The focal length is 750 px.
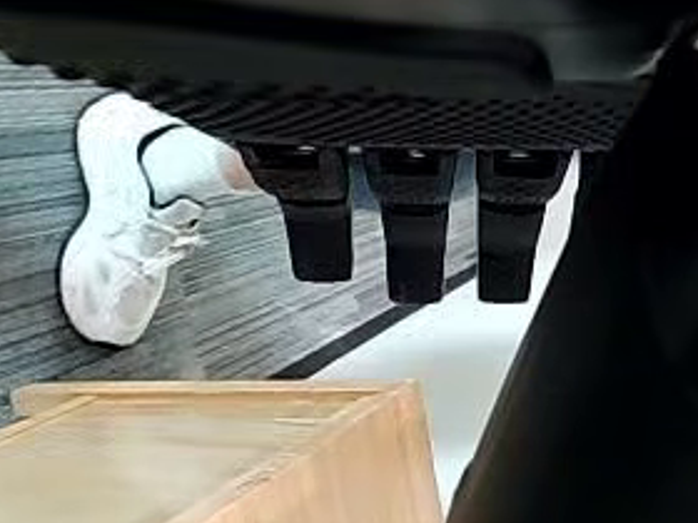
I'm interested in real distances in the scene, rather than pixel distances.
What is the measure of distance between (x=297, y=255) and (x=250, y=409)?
36.2 centimetres

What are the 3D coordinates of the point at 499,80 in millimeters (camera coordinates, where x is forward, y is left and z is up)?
(73, -15, 18)

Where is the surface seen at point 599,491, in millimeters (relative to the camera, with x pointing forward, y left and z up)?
(69, -24, -22)

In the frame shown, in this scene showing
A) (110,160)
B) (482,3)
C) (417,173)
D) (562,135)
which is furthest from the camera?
(110,160)

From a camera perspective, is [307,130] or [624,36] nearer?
[624,36]

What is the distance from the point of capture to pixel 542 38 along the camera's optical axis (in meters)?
0.063

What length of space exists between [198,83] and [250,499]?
1.191 feet

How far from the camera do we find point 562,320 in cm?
7.3

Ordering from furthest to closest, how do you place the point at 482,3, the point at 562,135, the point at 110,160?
the point at 110,160
the point at 562,135
the point at 482,3

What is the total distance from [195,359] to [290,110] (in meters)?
0.869

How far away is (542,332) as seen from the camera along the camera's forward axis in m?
0.077

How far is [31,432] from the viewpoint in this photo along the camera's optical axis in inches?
23.39

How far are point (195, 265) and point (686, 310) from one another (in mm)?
902

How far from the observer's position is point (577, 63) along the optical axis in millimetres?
66

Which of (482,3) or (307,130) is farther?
(307,130)

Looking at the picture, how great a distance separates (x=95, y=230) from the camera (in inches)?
31.83

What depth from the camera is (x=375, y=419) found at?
1.654 feet

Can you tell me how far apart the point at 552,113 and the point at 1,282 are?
2.452 ft

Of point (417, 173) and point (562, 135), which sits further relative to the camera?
point (417, 173)

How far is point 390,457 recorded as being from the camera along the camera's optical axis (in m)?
0.515

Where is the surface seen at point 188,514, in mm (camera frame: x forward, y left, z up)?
(403, 81, -130)

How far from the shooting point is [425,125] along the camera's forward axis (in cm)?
9.2

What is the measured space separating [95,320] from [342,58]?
78.0 centimetres
